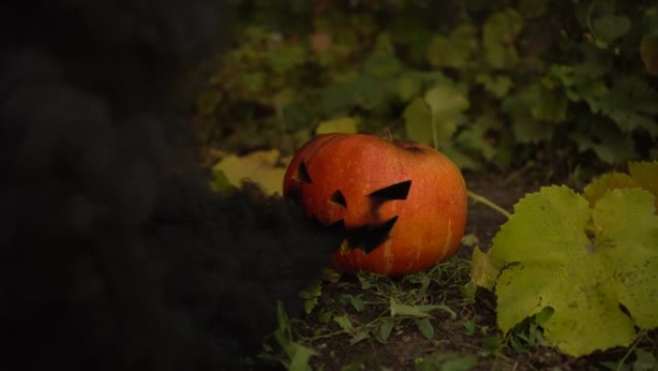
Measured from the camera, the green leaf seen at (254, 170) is 1.9 metres away.
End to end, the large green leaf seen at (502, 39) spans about 0.1 metres.
